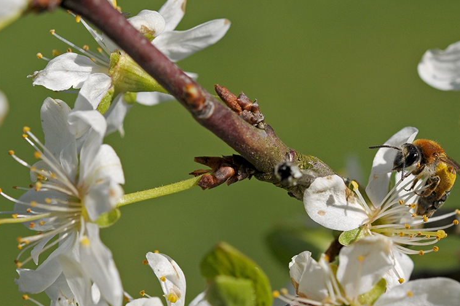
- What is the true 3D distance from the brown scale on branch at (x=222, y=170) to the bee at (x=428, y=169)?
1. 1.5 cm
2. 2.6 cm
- 2
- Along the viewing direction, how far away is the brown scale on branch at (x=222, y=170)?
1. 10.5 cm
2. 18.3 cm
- 1
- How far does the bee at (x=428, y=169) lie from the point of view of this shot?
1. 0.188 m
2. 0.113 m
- 2
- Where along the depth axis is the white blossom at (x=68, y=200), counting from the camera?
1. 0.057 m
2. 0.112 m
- 2
